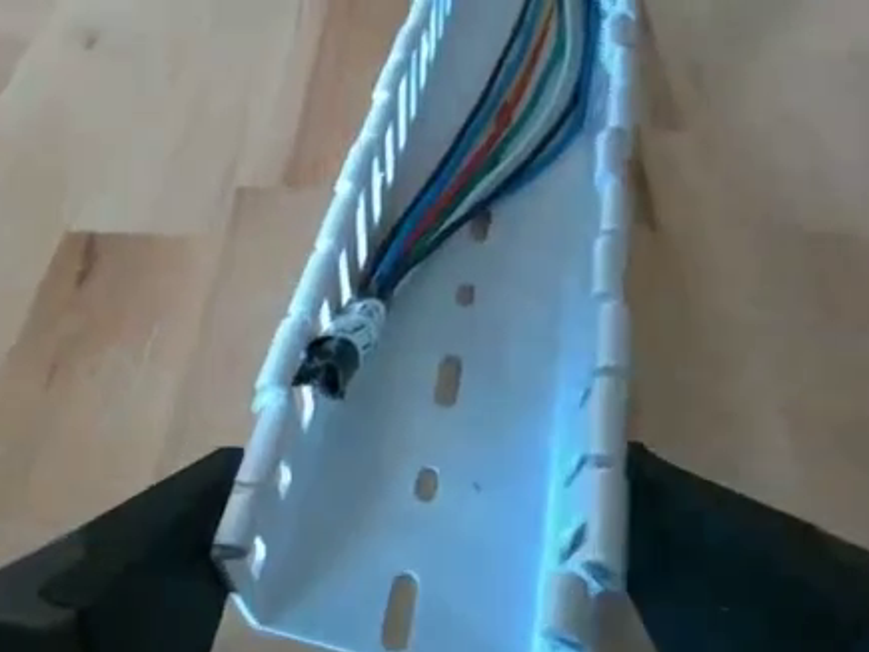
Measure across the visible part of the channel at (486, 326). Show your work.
Actual size ≈ 6.3 cm
Edge pixels: (302, 277), (628, 365)
Apparent size = √((628 − 302)² + (365 − 277)²) = 338 px
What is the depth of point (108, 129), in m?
0.207
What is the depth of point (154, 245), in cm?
17.7
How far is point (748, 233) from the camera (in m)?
0.177
